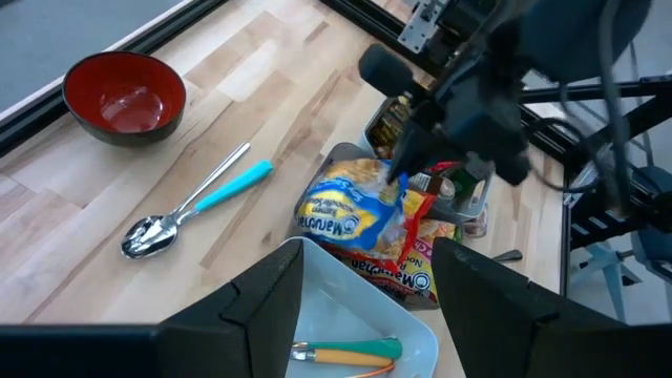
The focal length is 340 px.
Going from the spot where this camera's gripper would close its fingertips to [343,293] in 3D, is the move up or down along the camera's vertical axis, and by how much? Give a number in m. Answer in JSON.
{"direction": "down", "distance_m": 0.095}

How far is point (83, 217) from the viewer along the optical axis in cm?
35.2

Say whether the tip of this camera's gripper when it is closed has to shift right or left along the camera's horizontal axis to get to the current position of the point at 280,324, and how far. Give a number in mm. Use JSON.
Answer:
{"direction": "left", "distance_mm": 24}

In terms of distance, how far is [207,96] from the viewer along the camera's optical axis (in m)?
0.475

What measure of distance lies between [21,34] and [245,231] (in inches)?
63.31

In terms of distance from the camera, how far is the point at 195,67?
488 millimetres

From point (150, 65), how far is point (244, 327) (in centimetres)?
42.9

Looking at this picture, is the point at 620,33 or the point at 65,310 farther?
the point at 65,310

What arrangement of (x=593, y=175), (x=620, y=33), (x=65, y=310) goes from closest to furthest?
(x=620, y=33), (x=65, y=310), (x=593, y=175)

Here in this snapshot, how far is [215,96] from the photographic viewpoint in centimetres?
48.0

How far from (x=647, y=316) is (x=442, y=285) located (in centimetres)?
244.5

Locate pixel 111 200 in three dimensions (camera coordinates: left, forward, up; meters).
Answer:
(0.249, 0.370, -0.009)

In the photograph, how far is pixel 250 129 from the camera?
0.476 m

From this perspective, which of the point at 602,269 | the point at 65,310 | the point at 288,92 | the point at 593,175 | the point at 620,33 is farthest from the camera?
the point at 602,269

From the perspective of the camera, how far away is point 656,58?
10.542 ft

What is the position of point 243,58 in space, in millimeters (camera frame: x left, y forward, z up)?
(150, 530, 210)

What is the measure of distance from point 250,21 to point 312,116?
8.10 inches

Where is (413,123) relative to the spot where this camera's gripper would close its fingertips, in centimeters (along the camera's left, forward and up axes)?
(-5.6, 19.2, 8.0)

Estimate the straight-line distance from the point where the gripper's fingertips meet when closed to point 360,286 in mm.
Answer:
258

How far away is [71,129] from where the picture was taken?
1.268 feet

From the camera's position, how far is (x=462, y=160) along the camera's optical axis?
12.50 inches

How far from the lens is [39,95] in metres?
0.380

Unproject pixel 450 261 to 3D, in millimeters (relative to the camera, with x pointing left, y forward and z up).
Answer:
(-30, 91, -19)

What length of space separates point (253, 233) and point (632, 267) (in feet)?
7.272

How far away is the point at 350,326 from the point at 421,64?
52.8cm

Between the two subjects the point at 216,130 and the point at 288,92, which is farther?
the point at 288,92

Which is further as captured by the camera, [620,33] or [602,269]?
[602,269]
